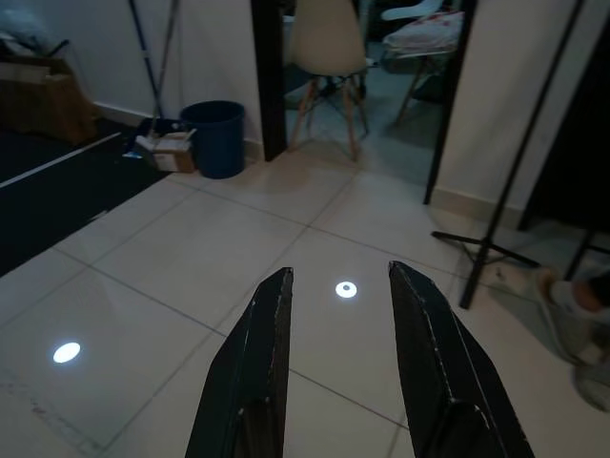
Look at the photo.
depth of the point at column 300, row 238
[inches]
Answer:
56
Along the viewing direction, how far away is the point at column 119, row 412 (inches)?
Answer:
37
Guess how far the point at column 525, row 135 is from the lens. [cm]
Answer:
104
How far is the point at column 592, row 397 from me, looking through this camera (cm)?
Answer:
97
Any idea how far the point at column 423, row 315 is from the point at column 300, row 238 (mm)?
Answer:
1343
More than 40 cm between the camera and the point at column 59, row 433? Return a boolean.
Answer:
true
